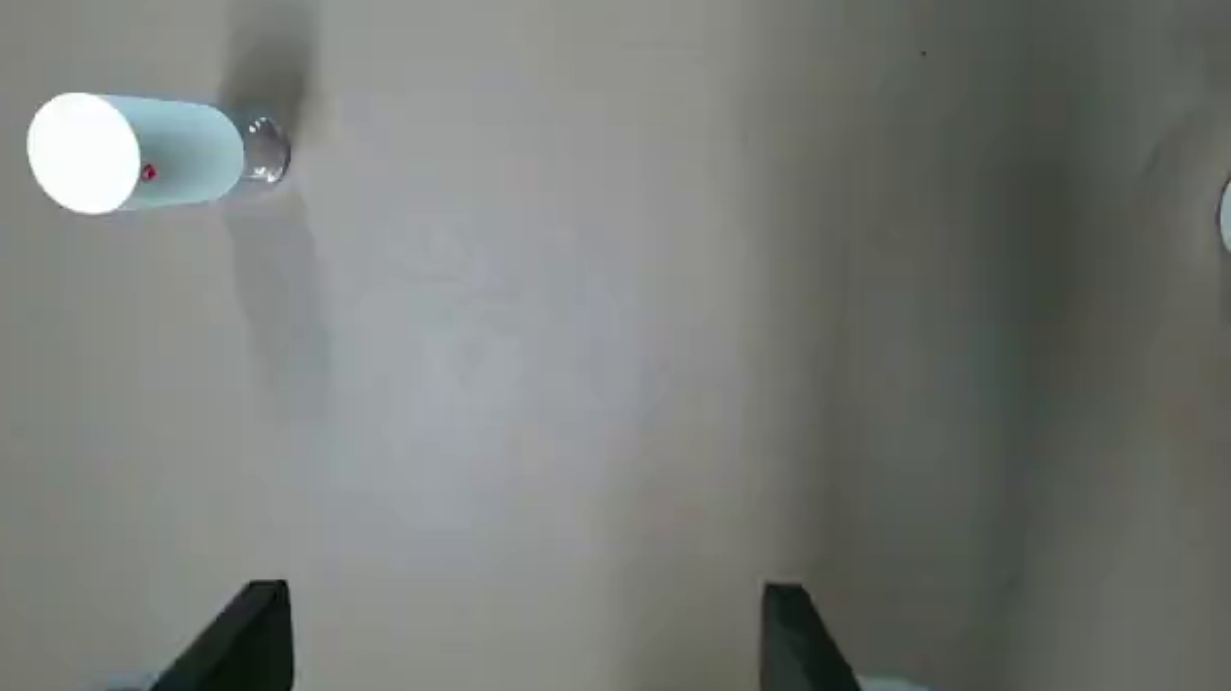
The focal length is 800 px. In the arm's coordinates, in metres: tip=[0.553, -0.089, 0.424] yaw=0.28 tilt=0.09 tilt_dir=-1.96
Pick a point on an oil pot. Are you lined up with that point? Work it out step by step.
Oil pot: at (135, 151)
Spot straight below the gripper: (605, 290)
Offset right in the picture ≈ -0.228 m
Offset up in the picture ≈ 0.095 m
Picture right, in the arm's axes = (cos(yaw), sin(yaw)) = (cos(0.28), sin(0.28)) = (0.961, 0.276)
Picture up, in the arm's axes = (-sin(yaw), cos(yaw)) = (-0.276, 0.961)
Move = offset right * picture right + offset up * picture up = -0.228 * (0.961, 0.276) + 0.095 * (-0.276, 0.961) = (-0.245, 0.028) m
Goal = tip + move = (0.553, -0.089) + (-0.245, 0.028) = (0.308, -0.061) m
Distance to move = sqrt((-0.245)^2 + 0.028^2) = 0.247 m
Lined up (within 0.02 m)? 0.247 >= 0.02, so no
